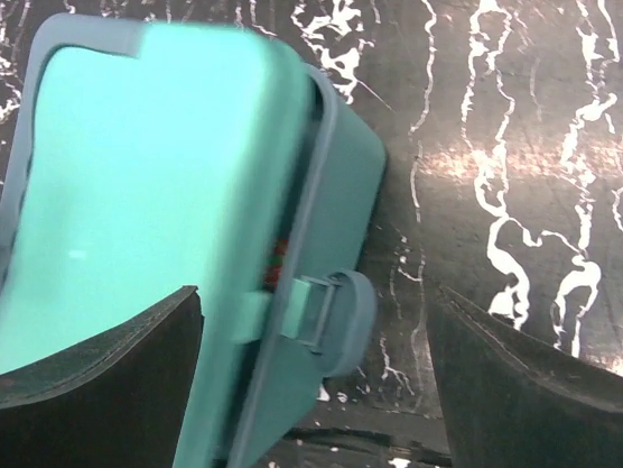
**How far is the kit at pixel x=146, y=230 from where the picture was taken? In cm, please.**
Approx. 21.4 cm

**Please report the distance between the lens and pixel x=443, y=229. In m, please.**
Approx. 0.319 m

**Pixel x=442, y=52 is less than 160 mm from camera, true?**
No

